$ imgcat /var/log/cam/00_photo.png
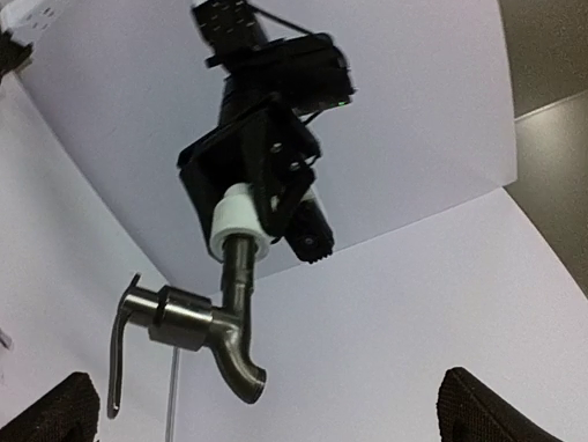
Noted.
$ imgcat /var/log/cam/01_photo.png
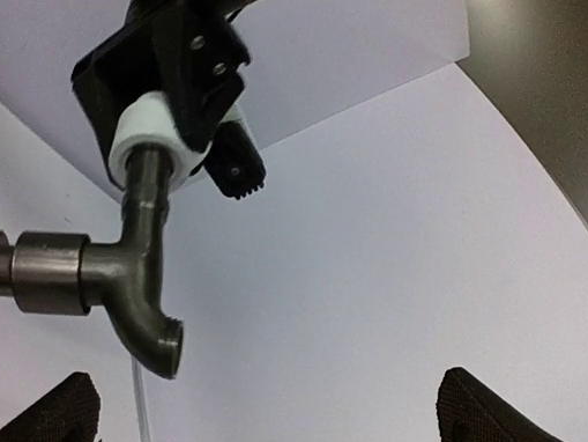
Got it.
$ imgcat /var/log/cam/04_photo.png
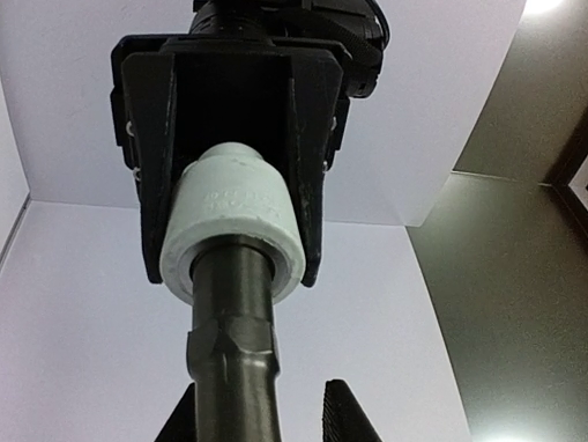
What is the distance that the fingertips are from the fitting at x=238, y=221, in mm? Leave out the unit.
46
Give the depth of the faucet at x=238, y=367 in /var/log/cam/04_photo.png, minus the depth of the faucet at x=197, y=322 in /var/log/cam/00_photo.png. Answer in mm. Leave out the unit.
-113
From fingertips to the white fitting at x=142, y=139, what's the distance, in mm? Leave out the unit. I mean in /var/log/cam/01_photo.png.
115
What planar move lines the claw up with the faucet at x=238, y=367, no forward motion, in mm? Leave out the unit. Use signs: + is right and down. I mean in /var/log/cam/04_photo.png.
-8, -28
